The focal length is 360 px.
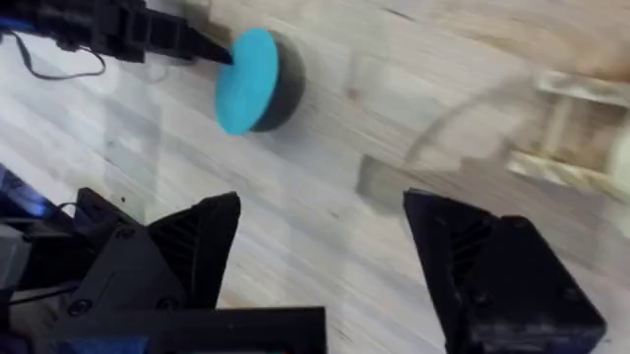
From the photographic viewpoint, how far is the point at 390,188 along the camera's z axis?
0.363 meters

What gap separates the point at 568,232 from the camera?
1.002 feet

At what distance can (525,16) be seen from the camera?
295 mm

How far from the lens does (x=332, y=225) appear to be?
396 mm

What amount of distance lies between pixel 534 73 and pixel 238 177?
0.322 m

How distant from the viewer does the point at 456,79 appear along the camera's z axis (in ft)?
1.059

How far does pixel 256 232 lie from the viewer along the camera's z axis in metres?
0.440

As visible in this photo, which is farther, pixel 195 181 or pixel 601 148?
pixel 195 181

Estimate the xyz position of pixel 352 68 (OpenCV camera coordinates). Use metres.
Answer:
(0.034, -0.104, 0.360)

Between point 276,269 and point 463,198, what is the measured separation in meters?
0.232

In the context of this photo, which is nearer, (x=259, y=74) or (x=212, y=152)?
(x=259, y=74)

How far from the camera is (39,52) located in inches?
21.74

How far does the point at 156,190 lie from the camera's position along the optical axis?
1.635ft

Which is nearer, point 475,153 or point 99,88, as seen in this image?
point 475,153

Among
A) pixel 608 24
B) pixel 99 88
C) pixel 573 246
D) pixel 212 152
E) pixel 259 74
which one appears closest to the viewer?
pixel 608 24

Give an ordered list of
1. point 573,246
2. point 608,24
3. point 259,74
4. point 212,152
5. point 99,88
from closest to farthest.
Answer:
point 608,24, point 573,246, point 259,74, point 212,152, point 99,88

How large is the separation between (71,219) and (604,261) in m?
0.693

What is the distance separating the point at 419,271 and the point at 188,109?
0.333 metres

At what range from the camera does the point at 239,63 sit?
0.391 meters

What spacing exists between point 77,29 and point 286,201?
26.9 centimetres

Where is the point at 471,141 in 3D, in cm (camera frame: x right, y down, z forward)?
(13.7, -2.8, 32.6)

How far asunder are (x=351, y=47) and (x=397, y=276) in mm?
238

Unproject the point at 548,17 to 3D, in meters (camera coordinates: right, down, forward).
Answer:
(0.184, -0.125, 0.289)
